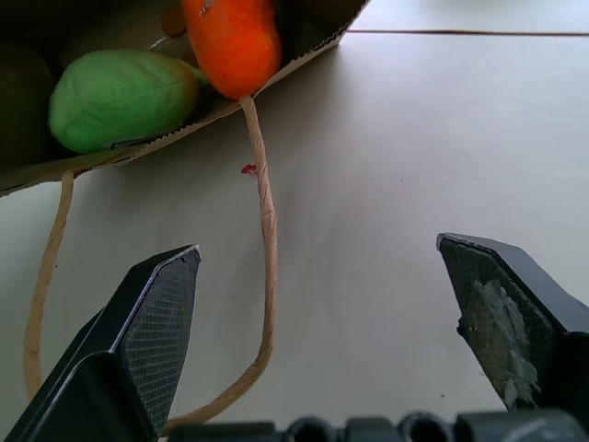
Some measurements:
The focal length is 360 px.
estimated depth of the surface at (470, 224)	14.8 cm
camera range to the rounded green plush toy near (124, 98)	18.9 cm
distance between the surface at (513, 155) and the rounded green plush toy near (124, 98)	19.0 cm
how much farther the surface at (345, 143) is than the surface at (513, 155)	2.9 cm
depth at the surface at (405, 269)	14.6 cm
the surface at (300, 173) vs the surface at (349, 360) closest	the surface at (349, 360)
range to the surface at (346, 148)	18.5 cm
